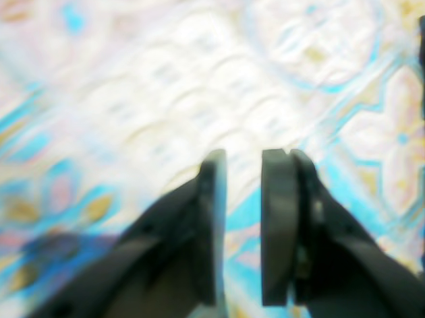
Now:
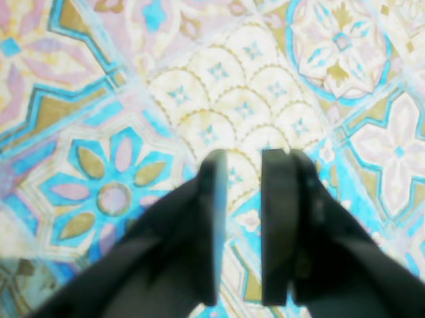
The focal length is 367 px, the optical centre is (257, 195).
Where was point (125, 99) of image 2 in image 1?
[55, 125]
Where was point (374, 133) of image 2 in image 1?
[368, 121]
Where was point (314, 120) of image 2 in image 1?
[292, 116]
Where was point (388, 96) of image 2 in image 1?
[383, 74]
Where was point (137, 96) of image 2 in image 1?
[70, 120]
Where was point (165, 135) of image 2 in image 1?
[109, 161]
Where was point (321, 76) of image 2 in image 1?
[296, 61]
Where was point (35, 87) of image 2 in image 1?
out of view
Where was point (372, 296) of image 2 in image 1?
on the gripper
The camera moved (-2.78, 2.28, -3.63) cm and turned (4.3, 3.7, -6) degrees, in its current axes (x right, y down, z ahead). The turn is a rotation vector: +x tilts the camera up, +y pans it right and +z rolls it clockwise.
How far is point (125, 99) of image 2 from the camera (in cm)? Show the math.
Match in image 1: (55, 125)
Lens distortion: small
Without the rotation = (55, 125) rotated by (-4.3, -3.7, 6) degrees = (33, 129)
Parallax in x = 33 − 125 = -92 px
Pixels from centre = 33 − 257 = -224 px
Depth = (focal length × move right − pixels from centre × move ahead) / parallax = (367 × (-2.78) − (-224) × (-3.63)) / (-92) = (-1020.26 − 813.12) / (-92) = -1833.38 / (-92) = 19.9 cm
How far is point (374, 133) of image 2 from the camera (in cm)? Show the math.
Match in image 1: (368, 121)
Lens distortion: small
Without the rotation = (368, 121) rotated by (-4.3, -3.7, 6) degrees = (347, 161)
Parallax in y = 161 − 133 = 28 px
Pixels from centre = 161 − 195 = -34 px
Depth = (focal length × move down − pixels from centre × move ahead) / parallax = (367 × 2.28 − (-34) × (-3.63)) / 28 = (836.76 − 123.42) / 28 = 713.34 / 28 = 25.5 cm
